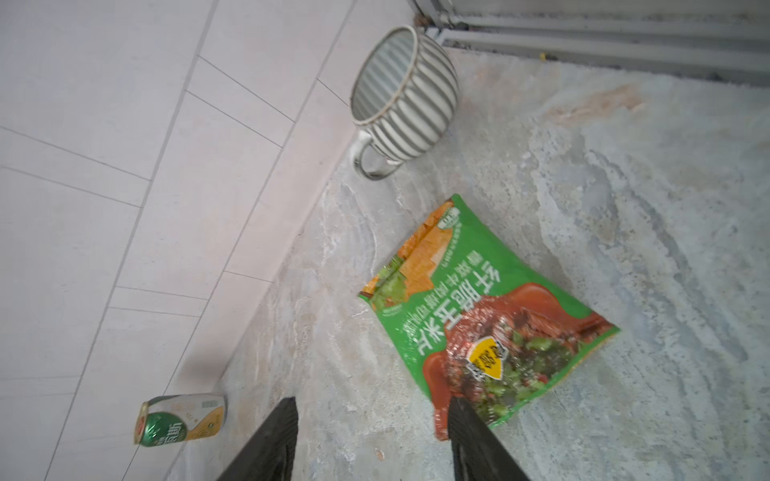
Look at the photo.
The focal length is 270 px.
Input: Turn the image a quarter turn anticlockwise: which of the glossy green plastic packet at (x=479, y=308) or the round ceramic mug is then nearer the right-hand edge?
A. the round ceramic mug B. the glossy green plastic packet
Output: B.
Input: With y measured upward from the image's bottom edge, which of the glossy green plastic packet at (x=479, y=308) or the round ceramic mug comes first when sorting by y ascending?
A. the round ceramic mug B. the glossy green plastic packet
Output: B.
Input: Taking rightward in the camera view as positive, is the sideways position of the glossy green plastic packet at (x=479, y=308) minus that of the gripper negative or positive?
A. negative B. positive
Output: B.
